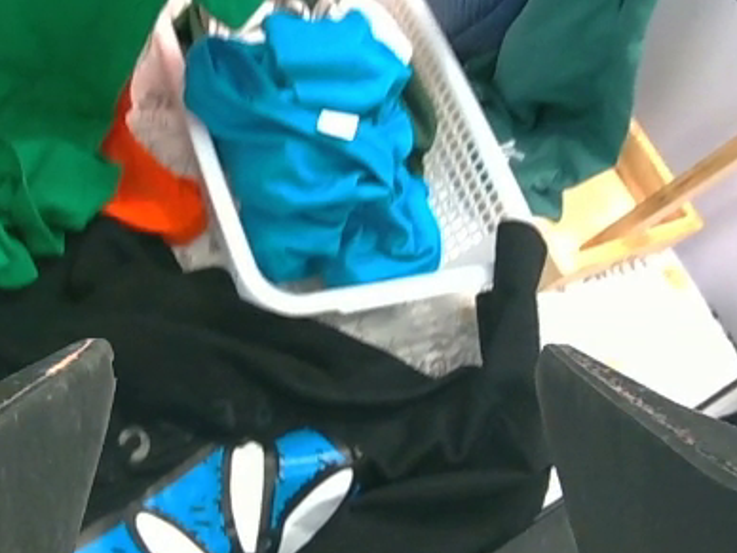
Operator: Distance from the jaw tips to the black cloth located at (449,451) along the approach axis in metres? Reply in plain English.
Robot: The axial distance from the jaws to the black cloth located at (449,451) is 0.151m.
Operator: If you want to line up with the black cloth located at (449,451), is it a left or a right move? Reply in plain English.
Robot: To bring the tool in line with the black cloth located at (449,451), nudge it right.
